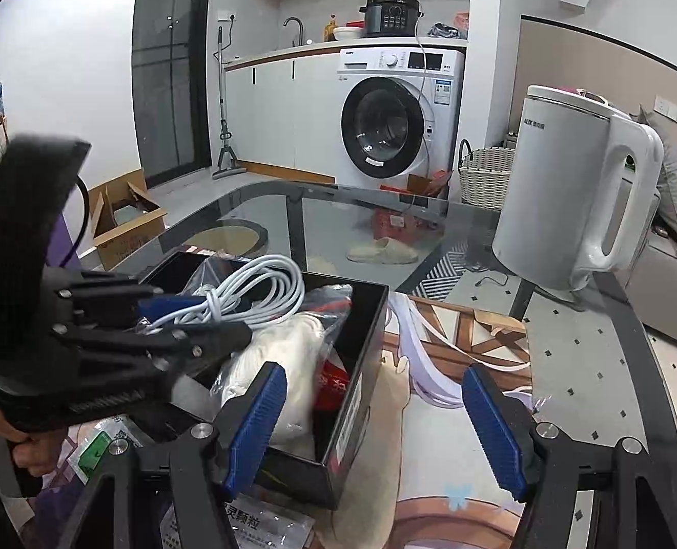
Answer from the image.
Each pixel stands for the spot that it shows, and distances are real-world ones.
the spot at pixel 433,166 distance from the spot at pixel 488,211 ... 882 millimeters
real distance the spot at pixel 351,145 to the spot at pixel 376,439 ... 1457 millimeters
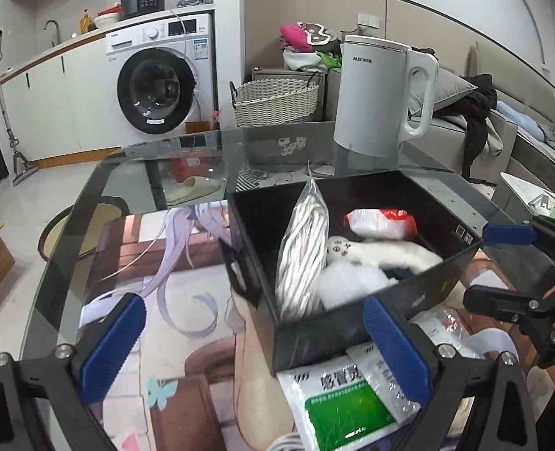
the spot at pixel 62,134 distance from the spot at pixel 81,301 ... 1865 millimeters
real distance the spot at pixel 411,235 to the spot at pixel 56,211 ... 1546 millimeters
